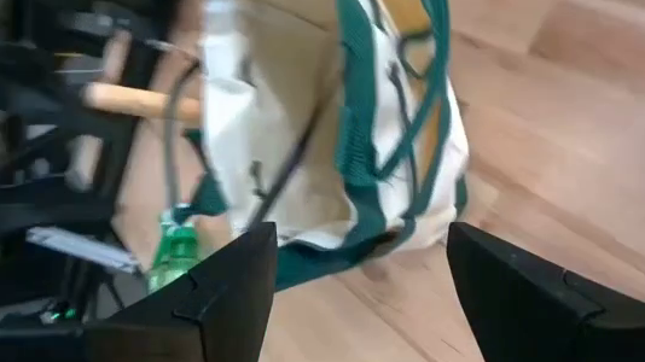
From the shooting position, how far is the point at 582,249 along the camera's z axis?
8.97 inches

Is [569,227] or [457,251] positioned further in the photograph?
[569,227]

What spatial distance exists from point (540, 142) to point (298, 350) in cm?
27.9

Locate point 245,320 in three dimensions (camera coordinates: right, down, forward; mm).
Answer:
(-15, 27, 78)

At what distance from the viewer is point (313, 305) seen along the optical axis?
0.36 meters

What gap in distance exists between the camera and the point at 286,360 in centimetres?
38.5

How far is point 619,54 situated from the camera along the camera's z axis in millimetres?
217

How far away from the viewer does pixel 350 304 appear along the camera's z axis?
13.29 inches

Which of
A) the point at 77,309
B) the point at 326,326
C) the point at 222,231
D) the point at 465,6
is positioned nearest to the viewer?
the point at 465,6

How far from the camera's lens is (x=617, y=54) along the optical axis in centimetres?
21.7

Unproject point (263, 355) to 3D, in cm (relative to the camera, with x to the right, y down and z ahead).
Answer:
(-6.0, 17.9, 40.7)

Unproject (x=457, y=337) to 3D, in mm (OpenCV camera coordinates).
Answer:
(96, 111, 277)

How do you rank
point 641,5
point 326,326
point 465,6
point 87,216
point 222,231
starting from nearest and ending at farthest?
point 641,5 → point 465,6 → point 326,326 → point 222,231 → point 87,216

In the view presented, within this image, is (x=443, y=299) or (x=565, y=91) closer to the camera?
(x=565, y=91)

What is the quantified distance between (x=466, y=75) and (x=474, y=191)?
3.28 inches

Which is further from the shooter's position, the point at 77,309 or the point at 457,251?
the point at 77,309

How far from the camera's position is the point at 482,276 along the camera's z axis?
8.6 cm

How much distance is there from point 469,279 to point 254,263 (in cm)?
5.0

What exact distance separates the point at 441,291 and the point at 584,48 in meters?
0.18

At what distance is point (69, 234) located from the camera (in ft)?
1.96

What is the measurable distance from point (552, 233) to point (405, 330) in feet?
0.43

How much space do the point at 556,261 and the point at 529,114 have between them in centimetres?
9.4

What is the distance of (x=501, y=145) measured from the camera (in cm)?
25.9
